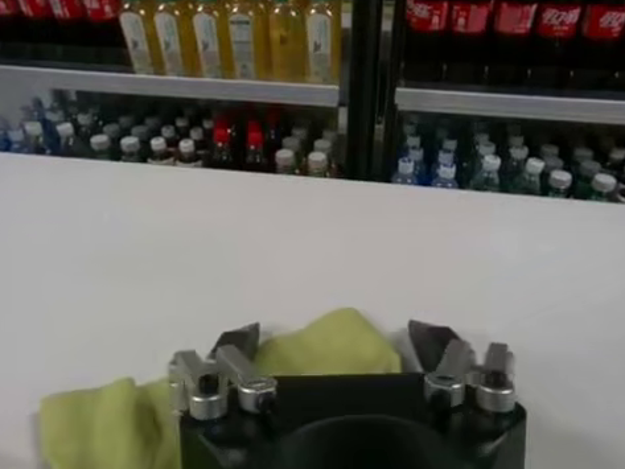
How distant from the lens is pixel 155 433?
0.187 m

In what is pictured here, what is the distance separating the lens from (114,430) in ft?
0.608

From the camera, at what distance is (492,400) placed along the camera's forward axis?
154 mm

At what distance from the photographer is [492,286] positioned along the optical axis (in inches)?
10.12

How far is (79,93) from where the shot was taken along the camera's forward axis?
117.7 centimetres

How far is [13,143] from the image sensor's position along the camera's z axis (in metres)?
1.034

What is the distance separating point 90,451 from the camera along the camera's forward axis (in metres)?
0.180

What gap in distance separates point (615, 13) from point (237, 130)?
72.5cm

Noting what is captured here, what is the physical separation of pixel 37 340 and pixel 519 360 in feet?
0.809

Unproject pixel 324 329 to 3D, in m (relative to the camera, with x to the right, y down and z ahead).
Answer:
(0.006, 0.049, 0.226)

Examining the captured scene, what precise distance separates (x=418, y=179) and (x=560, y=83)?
304mm

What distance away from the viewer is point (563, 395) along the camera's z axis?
7.74 inches

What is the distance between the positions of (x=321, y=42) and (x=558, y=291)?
2.213ft

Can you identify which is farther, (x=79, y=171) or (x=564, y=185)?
(x=564, y=185)

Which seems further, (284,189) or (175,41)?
(175,41)

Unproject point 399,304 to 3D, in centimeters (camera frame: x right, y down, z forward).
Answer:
(5.0, 4.0, 24.6)

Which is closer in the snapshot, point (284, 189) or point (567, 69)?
point (284, 189)

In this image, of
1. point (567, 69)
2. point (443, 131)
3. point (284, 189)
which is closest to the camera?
point (284, 189)

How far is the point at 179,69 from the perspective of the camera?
2.862 feet

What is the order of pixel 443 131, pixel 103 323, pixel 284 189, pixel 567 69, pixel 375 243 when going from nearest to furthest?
pixel 103 323
pixel 375 243
pixel 284 189
pixel 567 69
pixel 443 131

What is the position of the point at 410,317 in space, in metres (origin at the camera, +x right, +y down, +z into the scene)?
(0.054, 0.045, 0.237)

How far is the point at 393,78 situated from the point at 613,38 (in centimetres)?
36.1

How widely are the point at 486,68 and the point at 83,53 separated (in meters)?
0.789
